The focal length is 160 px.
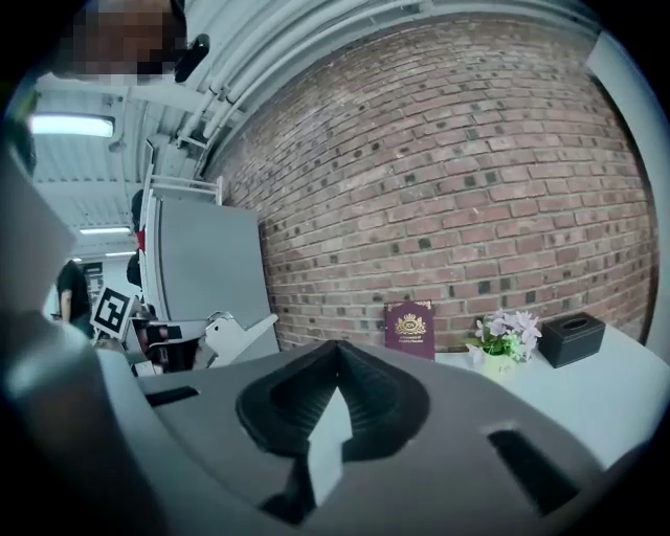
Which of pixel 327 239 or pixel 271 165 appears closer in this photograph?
pixel 327 239

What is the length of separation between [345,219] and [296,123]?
0.70m

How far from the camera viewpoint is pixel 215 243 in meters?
0.61

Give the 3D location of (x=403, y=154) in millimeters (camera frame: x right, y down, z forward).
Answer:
(245, -397, 493)

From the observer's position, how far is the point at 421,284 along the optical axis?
0.51m

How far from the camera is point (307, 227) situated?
737 mm

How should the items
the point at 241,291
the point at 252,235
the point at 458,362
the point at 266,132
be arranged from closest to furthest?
the point at 458,362, the point at 241,291, the point at 252,235, the point at 266,132

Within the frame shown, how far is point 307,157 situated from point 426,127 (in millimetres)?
556

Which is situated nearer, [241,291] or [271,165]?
[241,291]

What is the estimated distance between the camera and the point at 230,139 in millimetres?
1184

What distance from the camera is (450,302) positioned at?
0.46m

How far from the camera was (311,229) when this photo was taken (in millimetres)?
724

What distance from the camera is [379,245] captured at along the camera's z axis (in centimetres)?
57.4

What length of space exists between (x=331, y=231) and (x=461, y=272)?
51.6 cm

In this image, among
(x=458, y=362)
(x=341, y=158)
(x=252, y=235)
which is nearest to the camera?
(x=458, y=362)

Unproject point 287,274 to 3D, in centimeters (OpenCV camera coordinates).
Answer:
(-26.8, 6.9, 82.8)

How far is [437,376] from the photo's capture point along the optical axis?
55mm

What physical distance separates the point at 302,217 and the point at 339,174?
0.27m

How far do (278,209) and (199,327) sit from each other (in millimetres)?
761

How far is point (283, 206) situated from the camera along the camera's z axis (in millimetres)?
811

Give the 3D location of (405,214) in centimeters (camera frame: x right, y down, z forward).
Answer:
(24.0, -16.8, 51.6)

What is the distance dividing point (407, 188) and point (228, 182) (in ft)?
4.79

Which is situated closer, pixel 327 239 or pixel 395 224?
pixel 395 224
